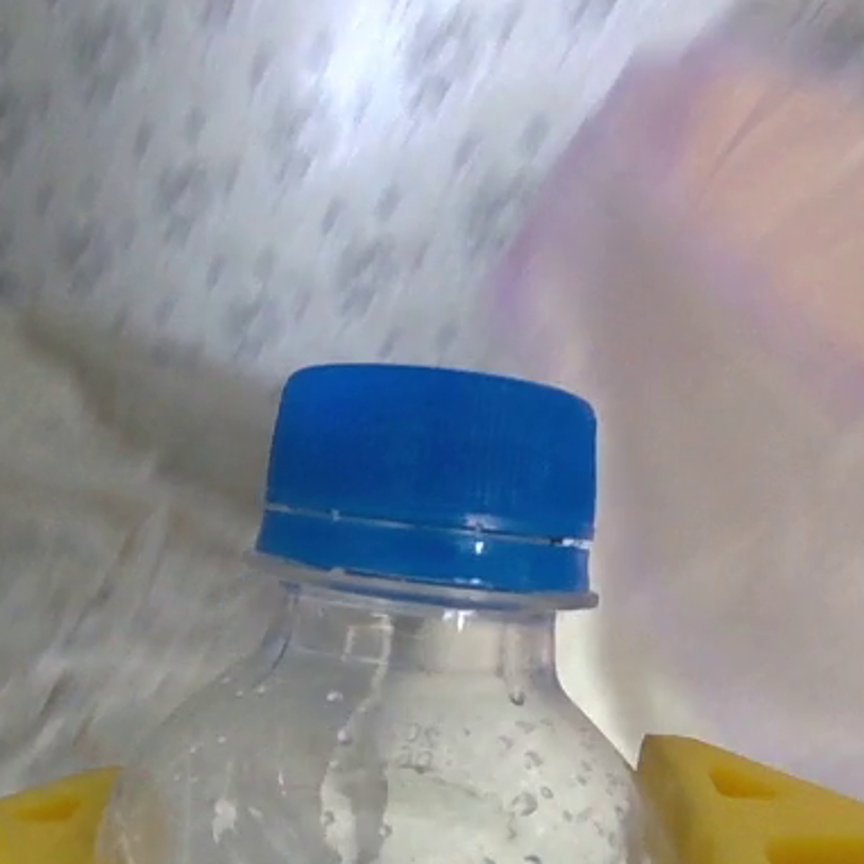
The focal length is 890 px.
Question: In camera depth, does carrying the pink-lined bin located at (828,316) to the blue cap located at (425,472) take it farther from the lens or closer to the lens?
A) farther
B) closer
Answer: B)

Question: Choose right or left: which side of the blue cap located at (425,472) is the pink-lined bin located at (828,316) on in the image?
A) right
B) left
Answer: A)

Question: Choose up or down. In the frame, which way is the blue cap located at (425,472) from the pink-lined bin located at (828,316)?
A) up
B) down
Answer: B)

